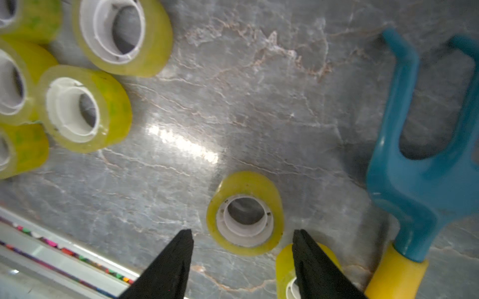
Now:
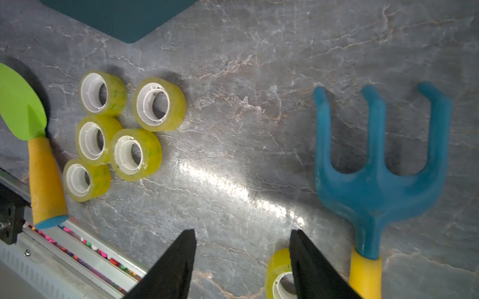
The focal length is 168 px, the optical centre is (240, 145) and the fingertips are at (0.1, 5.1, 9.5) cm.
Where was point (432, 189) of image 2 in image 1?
out of view
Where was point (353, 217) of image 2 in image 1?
[406, 213]
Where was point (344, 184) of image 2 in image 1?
[409, 173]
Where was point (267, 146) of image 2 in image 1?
[296, 113]
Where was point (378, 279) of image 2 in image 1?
[416, 281]
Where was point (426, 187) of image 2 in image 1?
out of view
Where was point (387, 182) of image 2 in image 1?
[467, 175]
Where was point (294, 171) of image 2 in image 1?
[329, 150]
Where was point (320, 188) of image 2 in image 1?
[372, 175]
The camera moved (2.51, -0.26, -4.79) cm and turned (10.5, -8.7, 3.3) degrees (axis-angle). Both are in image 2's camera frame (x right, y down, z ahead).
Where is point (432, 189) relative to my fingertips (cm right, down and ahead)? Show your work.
Match in image 1: out of view, so can't triangulate
Depth ≈ 10.1 cm
Right of the camera ≈ 11.6 cm
Down from the camera ≈ 2.5 cm
Offset = (right, down, depth) - fingertips = (11.6, 2.5, 10.1) - (0.1, 5.1, 9.5) = (11.5, -2.6, 0.6) cm
If I closed now, would that point be between the fingertips? no
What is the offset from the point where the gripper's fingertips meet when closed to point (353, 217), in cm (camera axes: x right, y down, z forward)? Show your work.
Match in image 1: (406, 213)
Lens distortion: small
Corrected for the turn = (406, 213) rotated by (-10.5, 8.7, -3.3) degrees = (496, 257)
Parallax in x = 496 - 353 = 143 px
Pixels from centre = 496 - 240 = 256 px
Depth = (focal length · move right - pixels from centre · move ahead) / parallax = (168 · 2.51 - 256 · (-4.79)) / 143 = (421.68 - (-1226.24)) / 143 = 1647.92 / 143 = 11.5 cm
Right of the camera ≈ 7.7 cm
Down from the camera ≈ 4.6 cm
Offset = (right, down, depth) - fingertips = (7.7, 4.6, 11.5) - (0.1, 5.1, 9.5) = (7.6, -0.5, 2.0) cm
If I closed now, would that point be between the fingertips? no
